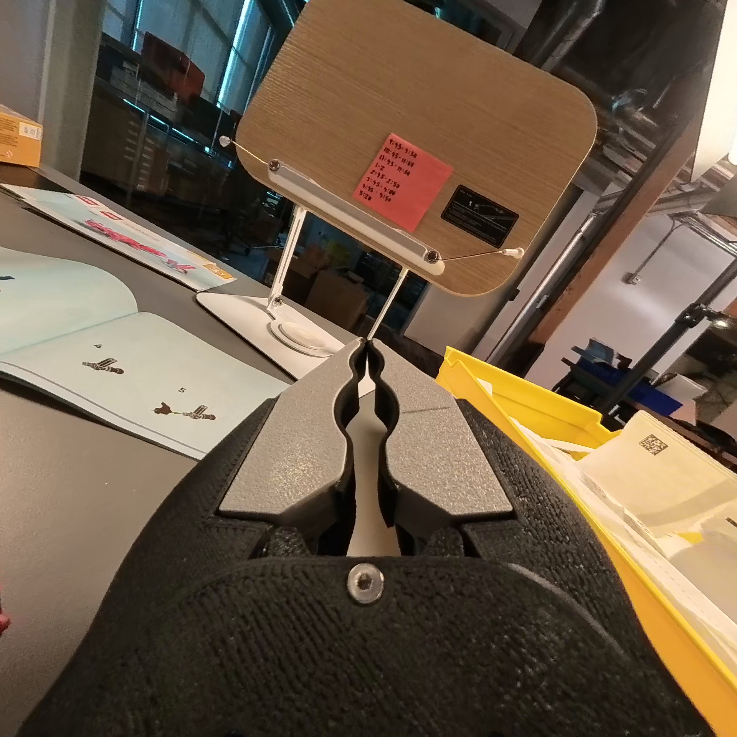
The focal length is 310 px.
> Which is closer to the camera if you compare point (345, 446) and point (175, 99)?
point (345, 446)
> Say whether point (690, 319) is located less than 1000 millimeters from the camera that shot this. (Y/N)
Y.
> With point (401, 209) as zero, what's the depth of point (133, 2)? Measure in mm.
2535
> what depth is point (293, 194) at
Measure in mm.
330
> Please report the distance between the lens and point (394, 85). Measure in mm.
328
